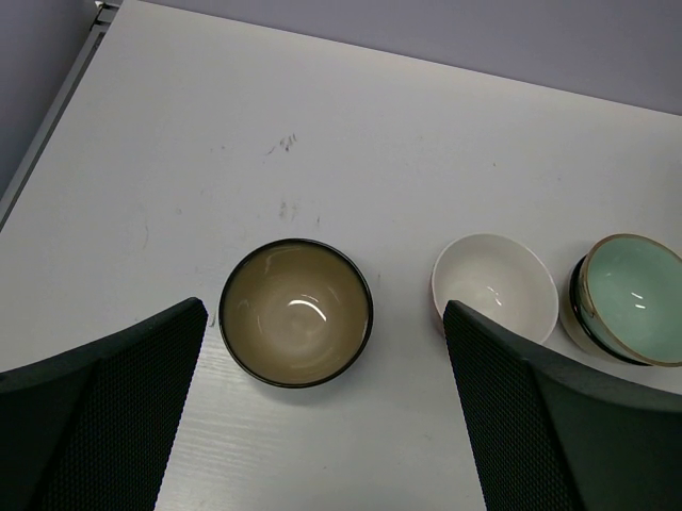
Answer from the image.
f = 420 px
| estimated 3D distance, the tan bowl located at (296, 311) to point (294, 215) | 10.9 cm |
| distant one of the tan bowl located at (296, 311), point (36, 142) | Point (36, 142) |
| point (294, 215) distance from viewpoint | 44.0 cm |
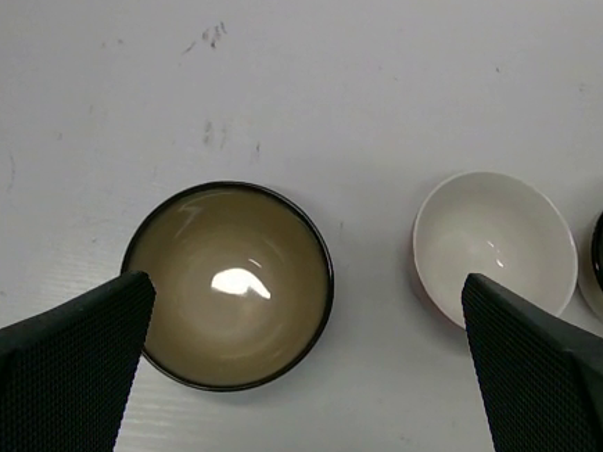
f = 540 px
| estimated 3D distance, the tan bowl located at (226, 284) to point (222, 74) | 17.1 cm |
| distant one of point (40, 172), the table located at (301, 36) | The table located at (301, 36) |
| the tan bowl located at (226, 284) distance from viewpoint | 36.8 cm |
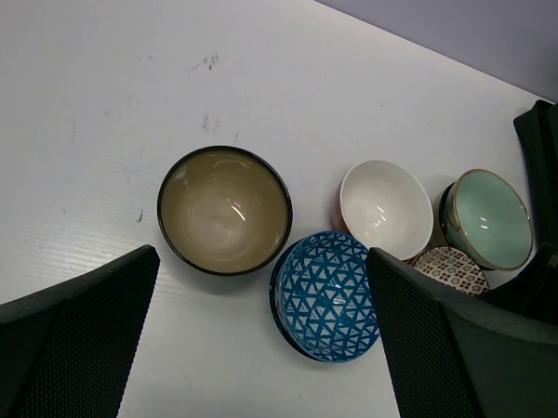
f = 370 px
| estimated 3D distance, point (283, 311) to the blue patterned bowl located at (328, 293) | 9.2 cm |
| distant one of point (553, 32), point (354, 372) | Point (553, 32) |
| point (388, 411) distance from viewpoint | 38.8 cm |
